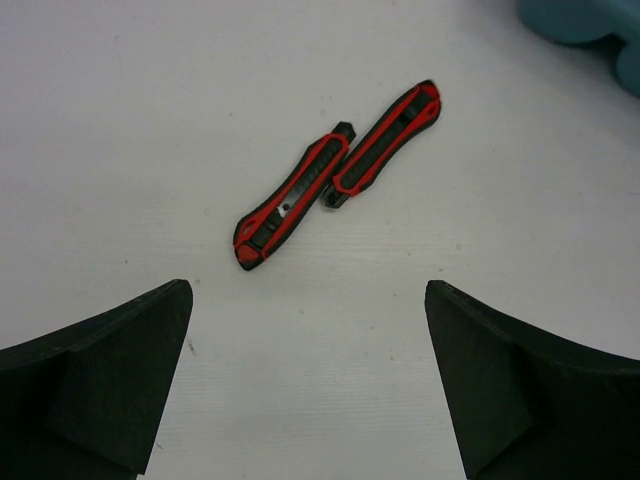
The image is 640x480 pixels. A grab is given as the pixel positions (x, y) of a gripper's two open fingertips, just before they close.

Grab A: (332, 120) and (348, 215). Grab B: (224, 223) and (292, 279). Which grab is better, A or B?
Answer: A

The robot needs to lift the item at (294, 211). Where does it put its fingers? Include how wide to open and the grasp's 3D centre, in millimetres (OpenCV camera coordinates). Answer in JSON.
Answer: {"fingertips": [[310, 133], [370, 201]], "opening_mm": 82, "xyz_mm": [16, -71, 355]}

